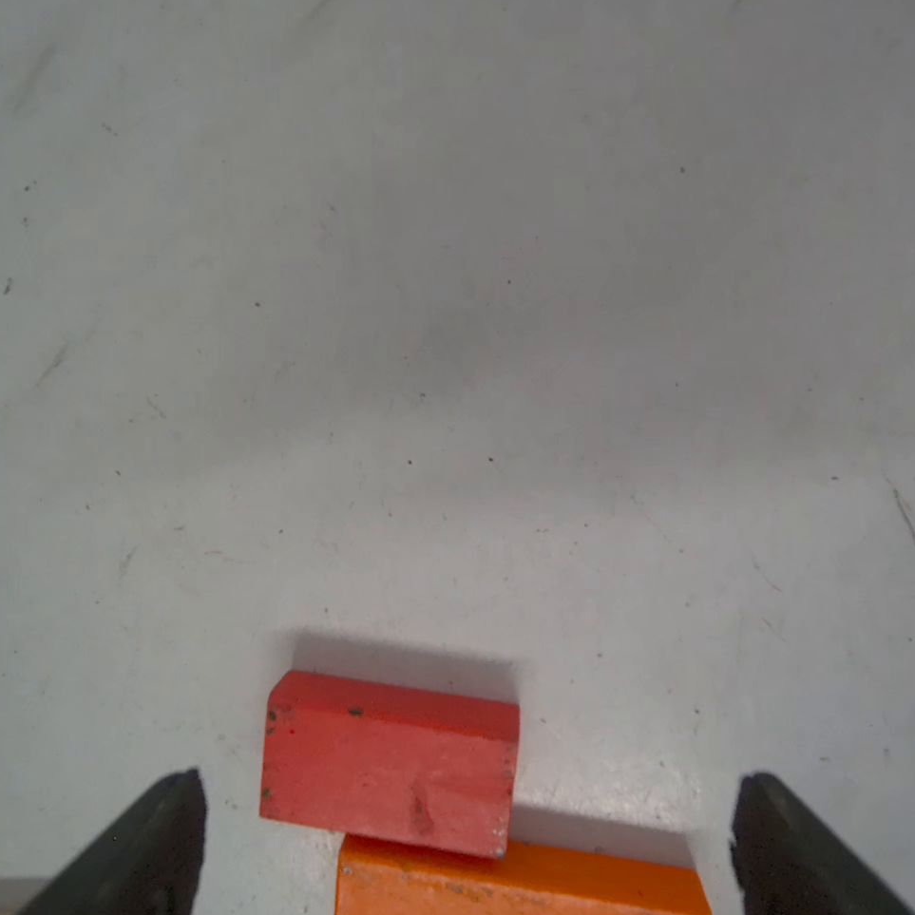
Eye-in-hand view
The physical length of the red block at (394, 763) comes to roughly 59 mm.
